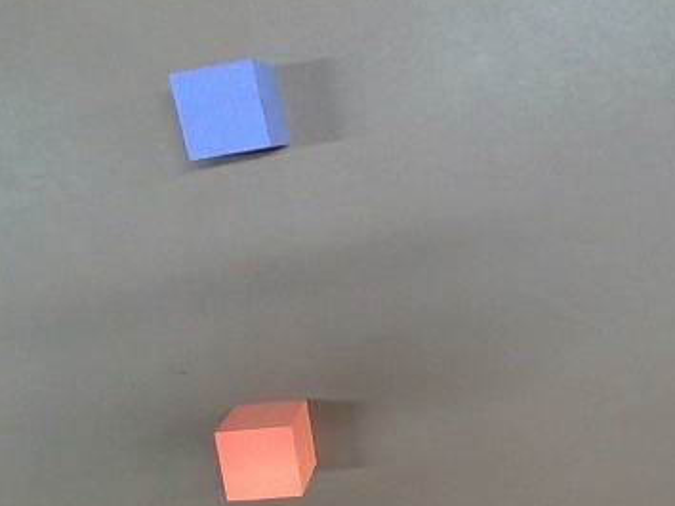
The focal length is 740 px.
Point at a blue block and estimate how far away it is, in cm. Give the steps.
Position in the image: (227, 104)
Endpoints: (221, 66), (236, 152)
Size in the image = sqrt((236 - 221)^2 + (152 - 66)^2) = 87 px
Physical size: about 5.8 cm
Distance from the camera = focal length * physical size / size in the image = 740 * 5.8 / 87 = 49.3 cm
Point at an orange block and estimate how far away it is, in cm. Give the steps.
Position in the image: (265, 445)
Endpoints: (219, 455), (314, 446)
Size in the image = sqrt((314 - 219)^2 + (455 - 446)^2) = 95 px
Physical size: about 7.5 cm
Distance from the camera = focal length * physical size / size in the image = 740 * 7.5 / 95 = 58.4 cm
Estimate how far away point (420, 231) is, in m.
0.590
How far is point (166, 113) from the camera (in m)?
0.569
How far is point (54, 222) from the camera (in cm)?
59.3
